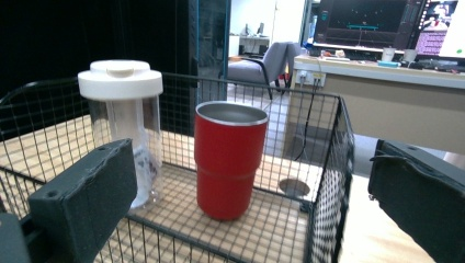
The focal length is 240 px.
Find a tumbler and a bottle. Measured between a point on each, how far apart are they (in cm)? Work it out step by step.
Tumbler: at (230, 159), depth ≈ 25.3 cm
Bottle: at (123, 119), depth ≈ 24.4 cm
Offset across the image ≈ 11.8 cm
Depth offset = 25.3 − 24.4 = 0.9 cm
Distance = √(offset across the image² + depth offset²) = √(11.8² + 0.9²) = 11.8 cm
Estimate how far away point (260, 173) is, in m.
0.421
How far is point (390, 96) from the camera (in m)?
1.317
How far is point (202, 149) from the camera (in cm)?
26.4
